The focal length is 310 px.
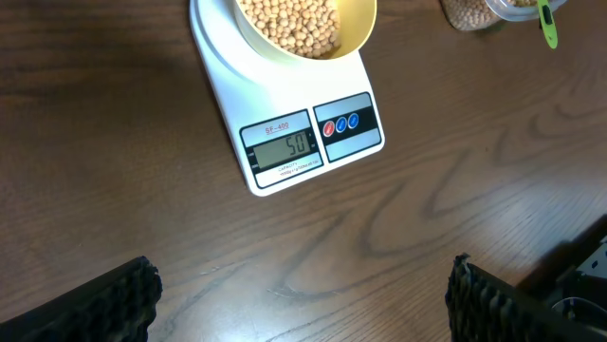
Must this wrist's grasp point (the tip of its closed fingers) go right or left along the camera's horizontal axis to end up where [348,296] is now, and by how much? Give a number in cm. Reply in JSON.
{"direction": "right", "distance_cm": 4.3}

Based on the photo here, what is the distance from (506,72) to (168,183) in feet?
1.558

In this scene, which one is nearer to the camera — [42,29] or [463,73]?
[42,29]

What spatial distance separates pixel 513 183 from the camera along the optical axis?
424mm

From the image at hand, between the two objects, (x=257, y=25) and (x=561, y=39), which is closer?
(x=257, y=25)

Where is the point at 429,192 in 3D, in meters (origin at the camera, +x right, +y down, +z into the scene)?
(0.145, 0.025, 0.363)

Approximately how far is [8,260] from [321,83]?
0.911ft

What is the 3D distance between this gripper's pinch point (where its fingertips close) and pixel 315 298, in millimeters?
218

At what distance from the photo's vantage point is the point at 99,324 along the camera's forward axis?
0.073m

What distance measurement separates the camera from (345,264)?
1.020 feet

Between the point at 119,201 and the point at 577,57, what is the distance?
70.9cm

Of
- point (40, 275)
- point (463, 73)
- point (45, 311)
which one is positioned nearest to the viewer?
point (45, 311)

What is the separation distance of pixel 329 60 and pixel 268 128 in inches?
3.13

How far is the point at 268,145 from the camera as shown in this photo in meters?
0.273

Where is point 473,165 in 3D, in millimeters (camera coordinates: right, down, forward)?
(216, -7, 397)

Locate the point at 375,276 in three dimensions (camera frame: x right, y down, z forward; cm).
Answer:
(7.2, 11.1, 32.2)

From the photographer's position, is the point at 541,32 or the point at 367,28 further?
the point at 541,32

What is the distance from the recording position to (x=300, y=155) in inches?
11.28

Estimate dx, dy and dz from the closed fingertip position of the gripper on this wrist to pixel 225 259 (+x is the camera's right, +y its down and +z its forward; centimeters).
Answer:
(-7.0, 4.3, 17.2)

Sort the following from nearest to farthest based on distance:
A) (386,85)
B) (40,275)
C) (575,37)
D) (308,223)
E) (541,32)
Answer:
(40,275)
(308,223)
(386,85)
(541,32)
(575,37)

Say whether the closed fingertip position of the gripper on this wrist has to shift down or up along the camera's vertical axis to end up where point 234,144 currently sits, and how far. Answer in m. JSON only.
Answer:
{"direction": "up", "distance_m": 0.056}

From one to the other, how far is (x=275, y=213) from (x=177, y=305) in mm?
110

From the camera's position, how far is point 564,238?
45.5 centimetres

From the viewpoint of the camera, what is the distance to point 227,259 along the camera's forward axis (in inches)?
10.53

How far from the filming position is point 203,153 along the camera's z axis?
0.270 m

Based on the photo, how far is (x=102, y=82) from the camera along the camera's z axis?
245 mm
